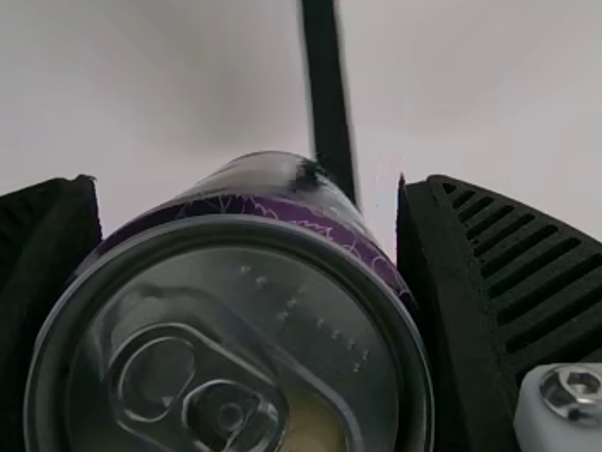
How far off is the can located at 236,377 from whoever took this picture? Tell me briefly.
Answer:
Maybe 8.6 centimetres.
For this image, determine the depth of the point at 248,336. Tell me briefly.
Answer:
Somewhere near 8.9 centimetres.
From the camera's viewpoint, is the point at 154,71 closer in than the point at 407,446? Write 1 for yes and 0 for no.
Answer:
0
